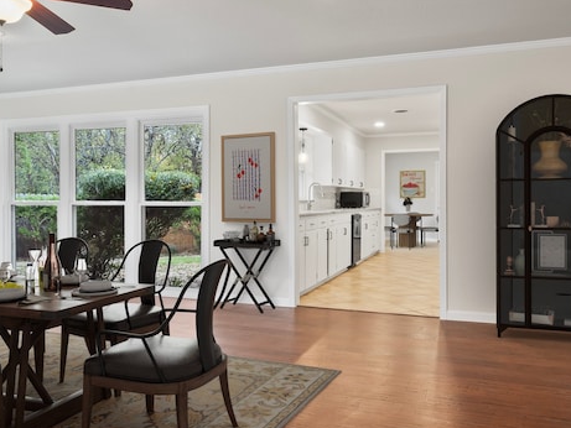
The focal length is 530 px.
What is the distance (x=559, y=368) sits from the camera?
12.1ft

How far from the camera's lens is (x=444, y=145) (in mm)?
5002

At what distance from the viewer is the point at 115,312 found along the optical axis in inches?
136

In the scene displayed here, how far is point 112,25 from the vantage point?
13.9ft

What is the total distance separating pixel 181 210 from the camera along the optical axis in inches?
246

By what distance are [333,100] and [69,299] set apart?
358 cm

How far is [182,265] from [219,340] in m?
2.07

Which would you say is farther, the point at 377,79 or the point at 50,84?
the point at 50,84

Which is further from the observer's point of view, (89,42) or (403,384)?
(89,42)

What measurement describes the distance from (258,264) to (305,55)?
228 cm

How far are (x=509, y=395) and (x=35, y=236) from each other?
599cm

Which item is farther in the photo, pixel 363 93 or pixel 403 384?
pixel 363 93

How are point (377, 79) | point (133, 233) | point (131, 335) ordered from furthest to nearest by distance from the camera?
point (133, 233) > point (377, 79) > point (131, 335)

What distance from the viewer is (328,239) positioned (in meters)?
7.27

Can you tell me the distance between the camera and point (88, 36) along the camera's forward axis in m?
4.53

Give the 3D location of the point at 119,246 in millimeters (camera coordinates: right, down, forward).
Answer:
(-2053, 404, 6549)

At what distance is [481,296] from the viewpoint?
494 centimetres

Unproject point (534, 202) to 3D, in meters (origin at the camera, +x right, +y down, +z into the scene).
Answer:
(2.10, -0.10, 4.44)

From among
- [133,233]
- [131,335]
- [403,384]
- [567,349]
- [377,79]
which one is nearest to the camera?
[131,335]

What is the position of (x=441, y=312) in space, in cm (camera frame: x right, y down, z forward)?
(149, 94, 504)

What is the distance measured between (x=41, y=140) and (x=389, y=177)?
32.9 feet

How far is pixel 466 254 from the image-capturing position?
4967 millimetres

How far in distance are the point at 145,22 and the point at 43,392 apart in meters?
2.83
